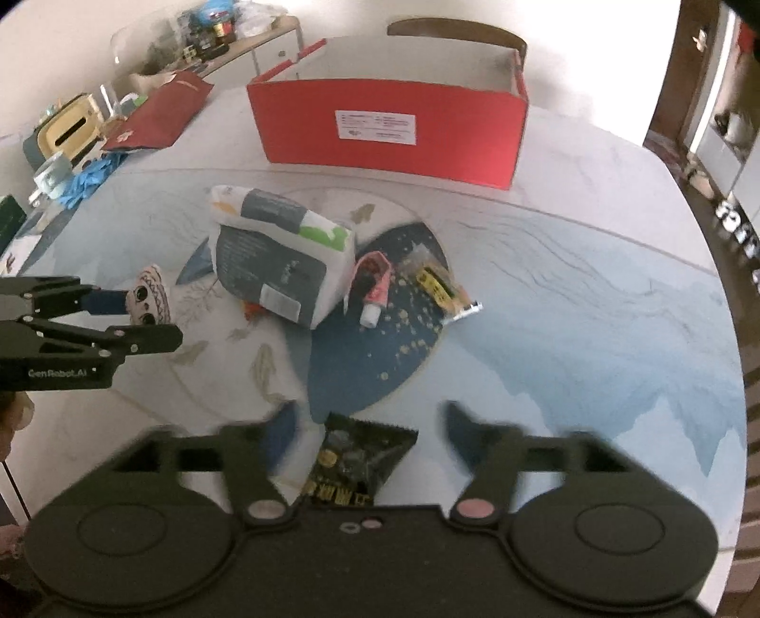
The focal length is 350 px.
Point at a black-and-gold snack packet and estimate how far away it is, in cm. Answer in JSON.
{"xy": [360, 466], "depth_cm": 17.4}
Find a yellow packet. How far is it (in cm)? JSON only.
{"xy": [439, 284], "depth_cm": 24.5}
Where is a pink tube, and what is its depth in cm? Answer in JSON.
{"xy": [381, 290], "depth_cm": 24.4}
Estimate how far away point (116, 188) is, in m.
0.421
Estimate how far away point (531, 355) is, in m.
0.230
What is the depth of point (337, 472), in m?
0.174
